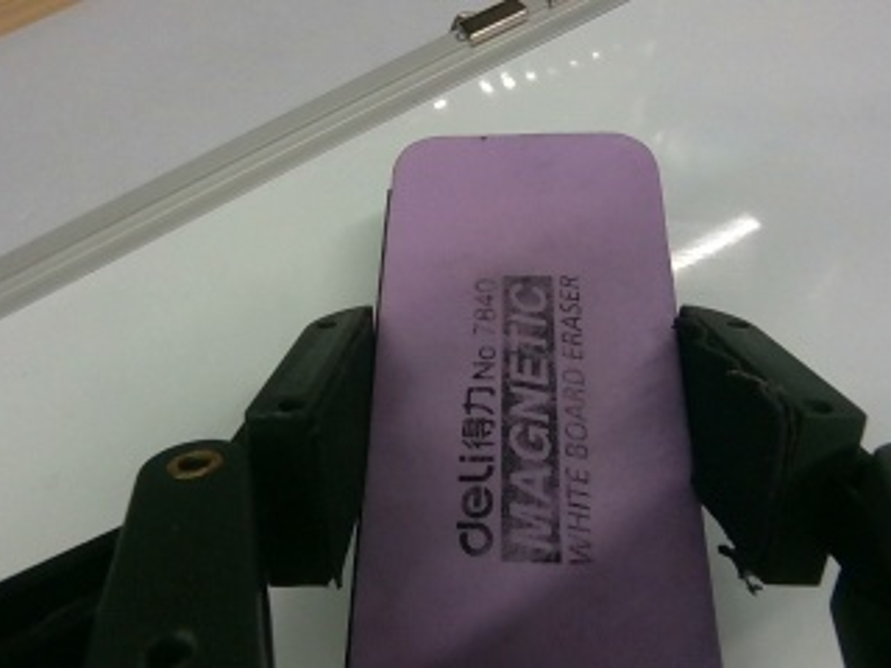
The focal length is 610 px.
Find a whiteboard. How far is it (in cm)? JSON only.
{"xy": [842, 123], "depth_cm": 14.5}
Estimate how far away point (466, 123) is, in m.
0.16
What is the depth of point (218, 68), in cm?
19.0
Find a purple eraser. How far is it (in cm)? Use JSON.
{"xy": [535, 563], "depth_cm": 7.7}
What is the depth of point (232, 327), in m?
0.14
